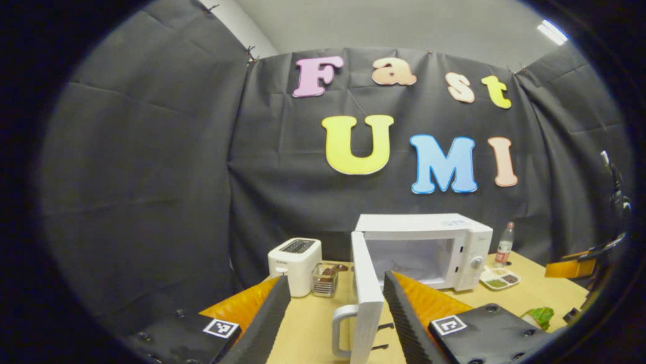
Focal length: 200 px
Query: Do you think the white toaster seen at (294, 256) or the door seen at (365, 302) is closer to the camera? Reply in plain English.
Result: Of the door seen at (365, 302) and the white toaster seen at (294, 256), the one nearer the lens is the door.
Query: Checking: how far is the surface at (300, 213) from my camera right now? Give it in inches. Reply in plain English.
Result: The camera is separated from the surface at (300, 213) by 37.8 in.
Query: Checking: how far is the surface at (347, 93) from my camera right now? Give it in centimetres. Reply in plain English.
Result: From the viewpoint of this photo, the surface at (347, 93) is 100.1 cm away.
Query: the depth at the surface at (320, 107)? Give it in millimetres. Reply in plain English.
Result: The distance between the lens and the surface at (320, 107) is 1014 mm.
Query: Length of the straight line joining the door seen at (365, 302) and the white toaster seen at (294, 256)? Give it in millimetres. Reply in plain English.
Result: The door seen at (365, 302) and the white toaster seen at (294, 256) are 455 mm apart.
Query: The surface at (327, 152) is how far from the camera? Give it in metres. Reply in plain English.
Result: In this image, the depth of the surface at (327, 152) is roughly 0.970 m.
